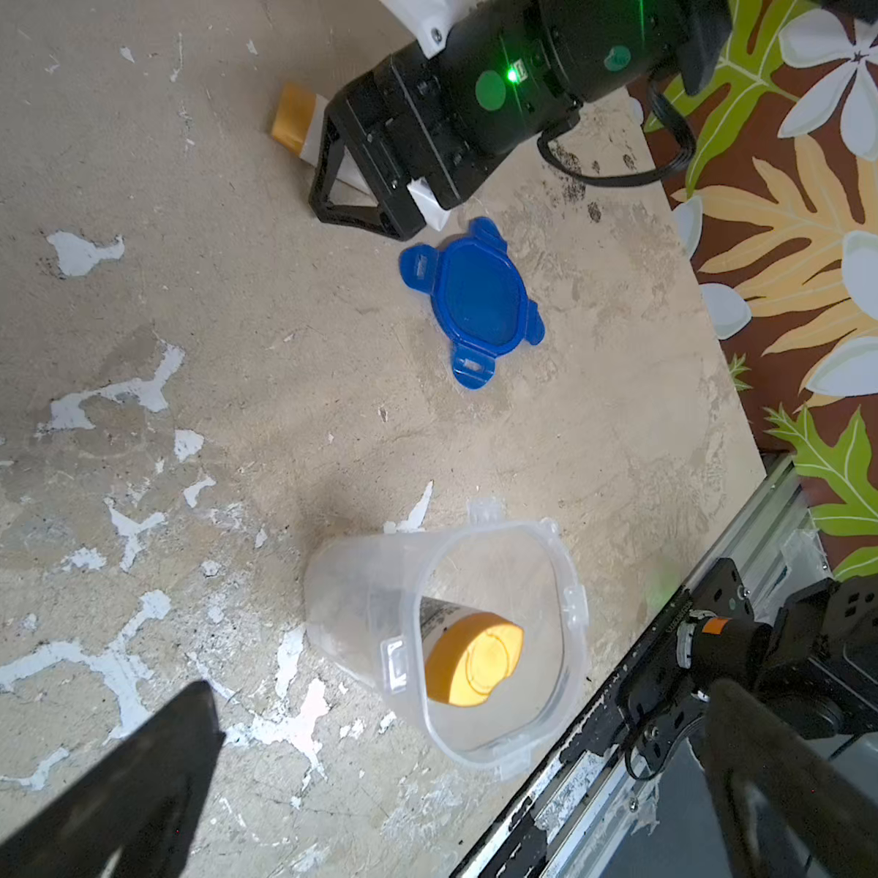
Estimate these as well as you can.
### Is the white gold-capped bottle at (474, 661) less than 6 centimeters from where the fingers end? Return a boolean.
False

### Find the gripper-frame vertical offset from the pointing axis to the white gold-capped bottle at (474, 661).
Down: 6.8 centimeters

